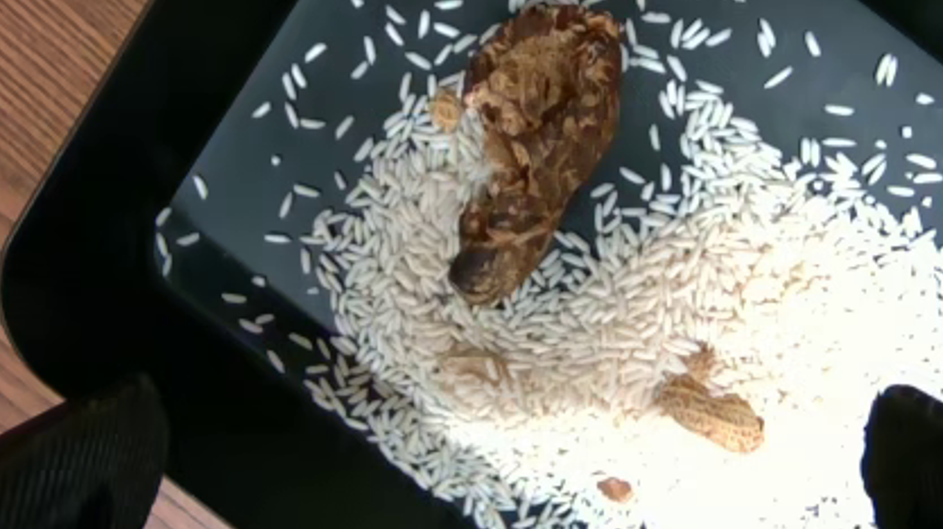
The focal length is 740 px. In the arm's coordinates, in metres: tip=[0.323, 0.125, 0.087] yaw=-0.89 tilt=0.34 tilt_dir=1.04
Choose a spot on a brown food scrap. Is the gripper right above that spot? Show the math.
Brown food scrap: at (543, 77)
Where the gripper would land: (556, 245)
Offset right in the image ≈ -0.002 m
Offset up in the image ≈ 0.042 m
Image right, in the arm's axes = (cos(yaw), sin(yaw)) = (cos(-0.89), sin(-0.89)) = (0.629, -0.777)
Image up, in the arm's axes = (-sin(yaw), cos(yaw)) = (0.777, 0.629)
Move = offset right · image right + offset up · image up = -0.002 · (0.629, -0.777) + 0.042 · (0.777, 0.629) = (0.031, 0.028) m
Goal = tip + move = (0.323, 0.125) + (0.031, 0.028) = (0.354, 0.153) m
Length of the move = √(0.031² + 0.028²) = 0.042 m
Lined up (within 0.02 m)? 0.042 ≥ 0.02, so no
